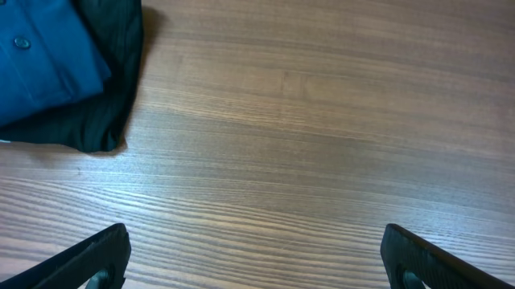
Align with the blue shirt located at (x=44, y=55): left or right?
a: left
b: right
a
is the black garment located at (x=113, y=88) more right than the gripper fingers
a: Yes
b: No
b
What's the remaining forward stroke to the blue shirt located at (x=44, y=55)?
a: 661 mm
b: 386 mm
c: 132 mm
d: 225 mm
d
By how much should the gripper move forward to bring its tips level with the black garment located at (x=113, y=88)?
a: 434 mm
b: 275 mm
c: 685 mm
b
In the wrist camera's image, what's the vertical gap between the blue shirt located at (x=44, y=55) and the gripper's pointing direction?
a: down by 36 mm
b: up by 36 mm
b
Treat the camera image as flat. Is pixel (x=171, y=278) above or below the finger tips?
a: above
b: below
b
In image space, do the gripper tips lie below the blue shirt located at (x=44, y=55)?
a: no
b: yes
b
